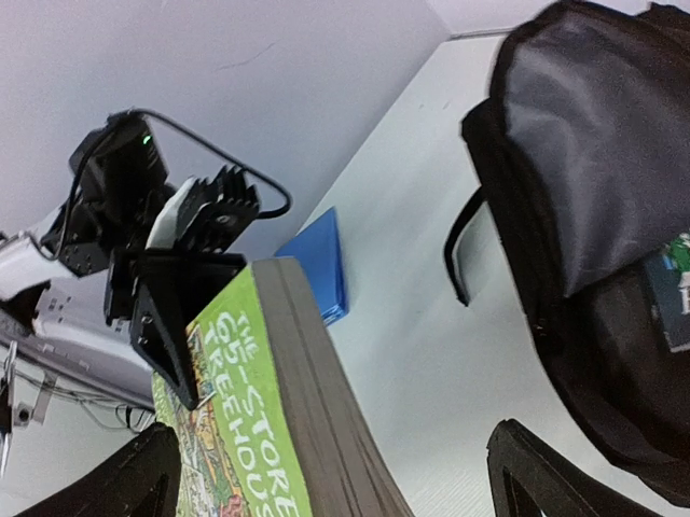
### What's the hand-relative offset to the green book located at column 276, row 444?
Left by 2.5 centimetres; down by 3.0 centimetres; forward by 2.0 centimetres.

